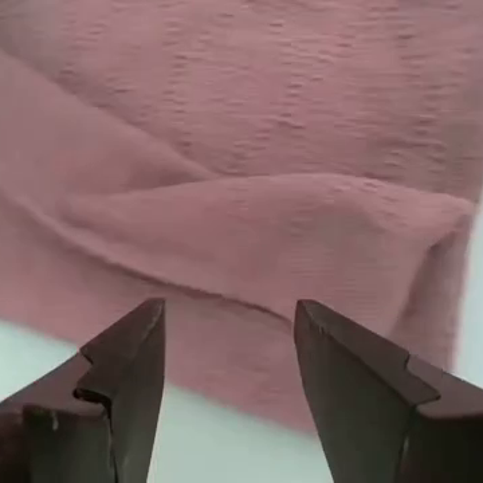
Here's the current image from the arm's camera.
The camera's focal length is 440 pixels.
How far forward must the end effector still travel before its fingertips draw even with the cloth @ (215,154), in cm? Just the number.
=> 16.0
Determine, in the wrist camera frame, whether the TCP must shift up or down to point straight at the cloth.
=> up
